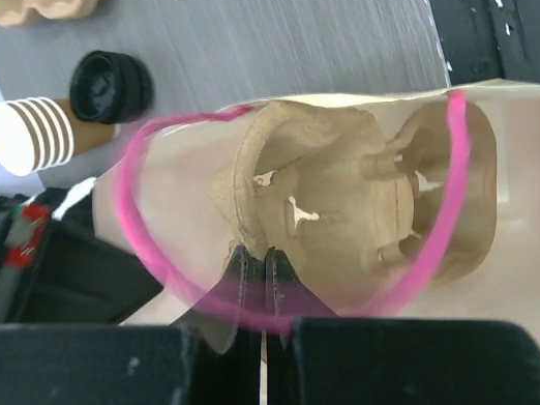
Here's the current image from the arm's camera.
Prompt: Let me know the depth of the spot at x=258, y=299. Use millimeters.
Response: 91 mm.

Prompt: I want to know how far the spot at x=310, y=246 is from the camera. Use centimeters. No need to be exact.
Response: 20 cm.

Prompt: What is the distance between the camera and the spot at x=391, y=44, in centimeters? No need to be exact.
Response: 37 cm.

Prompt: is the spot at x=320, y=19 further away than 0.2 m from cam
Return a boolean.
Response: True

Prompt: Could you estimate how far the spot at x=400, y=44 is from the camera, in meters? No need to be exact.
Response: 0.37 m.

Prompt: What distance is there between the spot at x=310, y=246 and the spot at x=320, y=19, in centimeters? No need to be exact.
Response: 28 cm.

